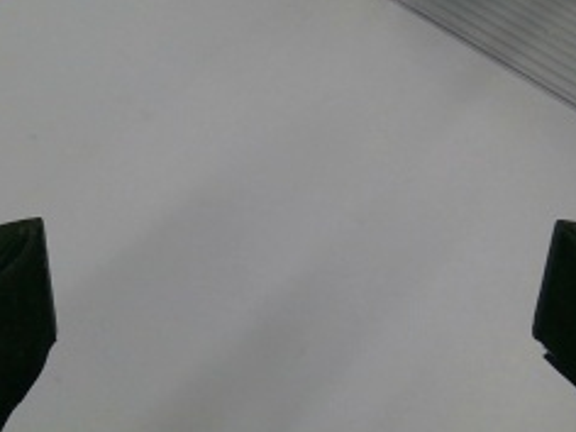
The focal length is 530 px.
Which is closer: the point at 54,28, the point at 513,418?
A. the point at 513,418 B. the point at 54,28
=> A
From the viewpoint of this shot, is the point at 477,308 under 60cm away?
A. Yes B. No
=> A
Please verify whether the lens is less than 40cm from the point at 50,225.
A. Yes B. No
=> A
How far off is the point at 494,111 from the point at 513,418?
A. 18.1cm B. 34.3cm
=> A
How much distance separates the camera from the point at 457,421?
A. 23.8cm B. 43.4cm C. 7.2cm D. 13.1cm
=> A
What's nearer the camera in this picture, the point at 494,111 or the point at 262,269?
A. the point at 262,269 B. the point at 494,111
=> A
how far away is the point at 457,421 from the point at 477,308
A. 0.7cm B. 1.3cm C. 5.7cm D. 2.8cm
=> C
